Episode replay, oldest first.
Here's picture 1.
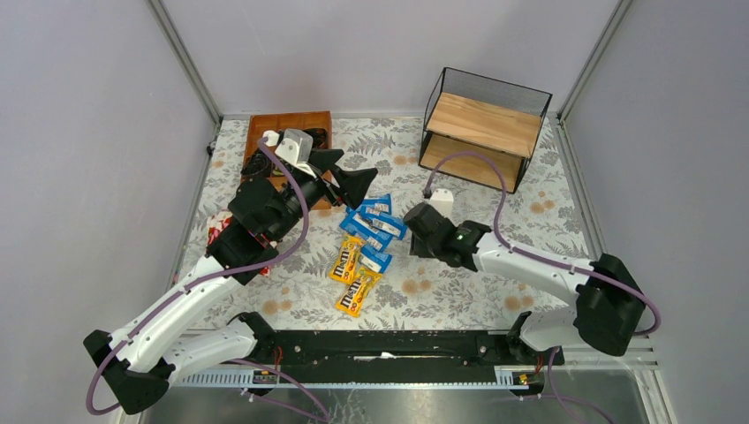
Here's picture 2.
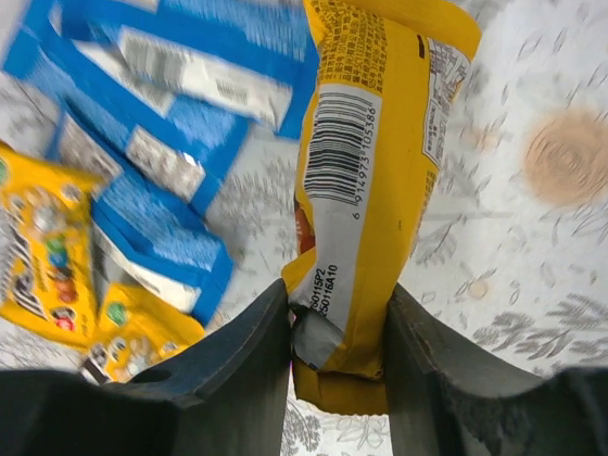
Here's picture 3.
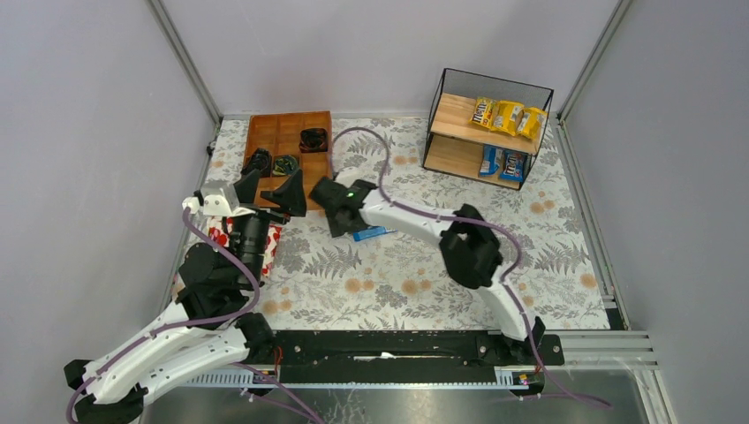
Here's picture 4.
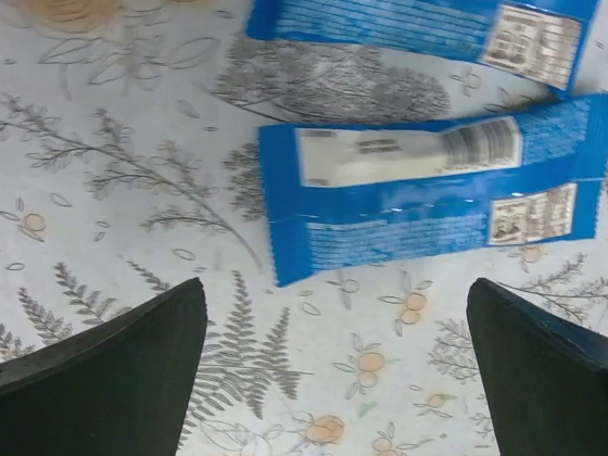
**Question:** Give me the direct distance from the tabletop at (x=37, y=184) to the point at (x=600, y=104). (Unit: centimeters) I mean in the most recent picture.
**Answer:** 22.7 cm

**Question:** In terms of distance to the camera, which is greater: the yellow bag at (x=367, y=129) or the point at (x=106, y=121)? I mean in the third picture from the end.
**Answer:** the point at (x=106, y=121)

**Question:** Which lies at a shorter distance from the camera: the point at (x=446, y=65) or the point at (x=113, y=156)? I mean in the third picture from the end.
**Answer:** the point at (x=446, y=65)

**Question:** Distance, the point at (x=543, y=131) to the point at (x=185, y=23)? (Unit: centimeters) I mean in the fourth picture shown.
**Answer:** 14.1 cm

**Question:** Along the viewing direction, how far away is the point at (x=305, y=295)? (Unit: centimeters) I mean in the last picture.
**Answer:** 21.0 cm

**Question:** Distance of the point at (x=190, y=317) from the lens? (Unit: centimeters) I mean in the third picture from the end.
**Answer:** 27.8 cm

